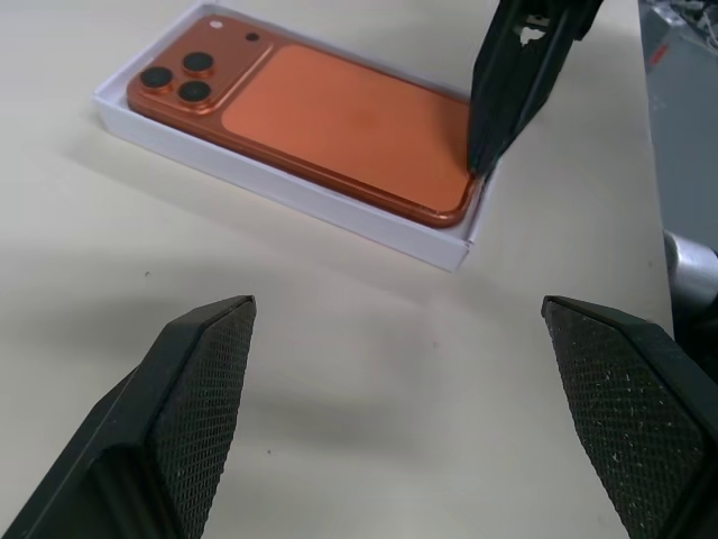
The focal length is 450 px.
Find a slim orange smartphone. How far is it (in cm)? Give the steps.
Pixel: (377, 137)
Edge pixels: (159, 55), (465, 170)
Apparent span = √((465 - 159)² + (170 - 55)²) = 327 px
Real span ≈ 15.2 cm
Distance = focal length × real span / apparent span = 450 × 15.2 / 327 = 20.9 cm
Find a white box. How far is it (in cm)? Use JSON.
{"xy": [444, 247], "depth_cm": 17.6}
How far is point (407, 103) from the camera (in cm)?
20.7
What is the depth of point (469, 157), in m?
0.18
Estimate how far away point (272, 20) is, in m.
0.26
